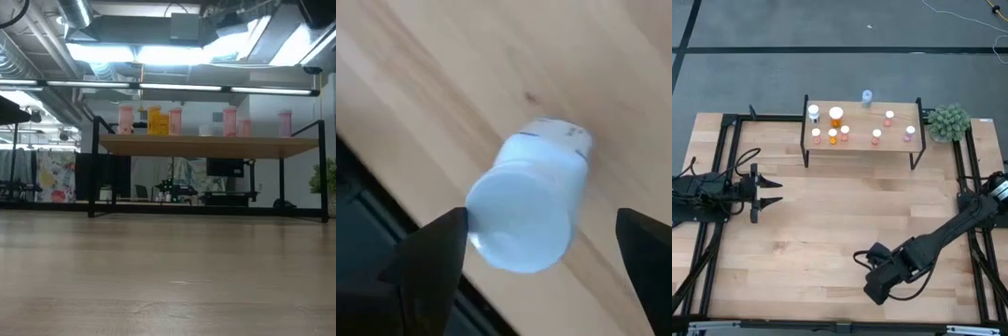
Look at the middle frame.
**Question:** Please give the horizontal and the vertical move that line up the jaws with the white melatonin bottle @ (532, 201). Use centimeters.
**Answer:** left 0.6 cm / up 1.0 cm

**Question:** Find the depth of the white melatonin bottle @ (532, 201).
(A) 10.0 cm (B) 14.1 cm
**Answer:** (A) 10.0 cm

